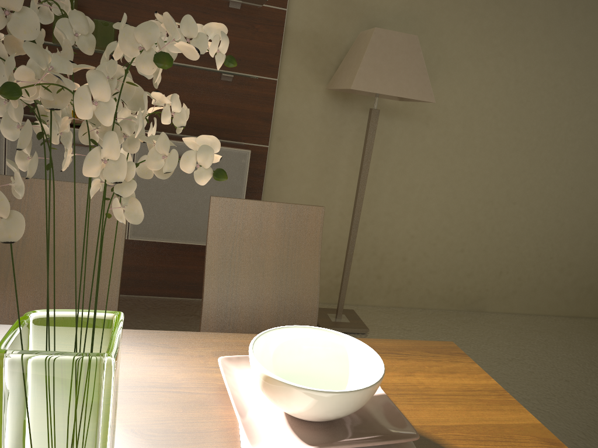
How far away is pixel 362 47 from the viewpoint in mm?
2861

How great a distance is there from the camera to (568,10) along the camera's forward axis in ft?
11.5

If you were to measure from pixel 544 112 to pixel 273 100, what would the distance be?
6.37 ft

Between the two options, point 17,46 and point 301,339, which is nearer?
point 17,46

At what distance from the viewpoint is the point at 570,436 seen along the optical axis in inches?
95.7

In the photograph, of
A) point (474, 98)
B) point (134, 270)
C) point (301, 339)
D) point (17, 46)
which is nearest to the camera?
point (17, 46)

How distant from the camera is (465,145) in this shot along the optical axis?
357 centimetres

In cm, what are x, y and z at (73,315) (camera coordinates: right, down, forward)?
(-26, 10, 59)

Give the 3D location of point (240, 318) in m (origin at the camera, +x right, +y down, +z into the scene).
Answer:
(-0.17, 0.28, 1.52)

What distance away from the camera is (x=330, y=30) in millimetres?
3178

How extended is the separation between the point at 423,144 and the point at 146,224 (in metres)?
1.88

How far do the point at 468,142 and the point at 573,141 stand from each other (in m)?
0.84

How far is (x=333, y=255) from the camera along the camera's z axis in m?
3.55

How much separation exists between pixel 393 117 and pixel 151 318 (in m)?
1.97

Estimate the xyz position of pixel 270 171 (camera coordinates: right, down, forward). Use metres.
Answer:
(-0.18, -0.33, 3.31)

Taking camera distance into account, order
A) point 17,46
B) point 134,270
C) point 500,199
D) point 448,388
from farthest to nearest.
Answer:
point 500,199 → point 134,270 → point 448,388 → point 17,46

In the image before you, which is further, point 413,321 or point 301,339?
point 413,321

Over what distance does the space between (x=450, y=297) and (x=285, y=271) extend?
259 cm

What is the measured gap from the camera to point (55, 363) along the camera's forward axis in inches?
19.6

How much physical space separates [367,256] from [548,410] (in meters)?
1.45

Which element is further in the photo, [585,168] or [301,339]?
[585,168]

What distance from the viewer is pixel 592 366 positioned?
3.26 meters

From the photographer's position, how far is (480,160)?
11.9ft
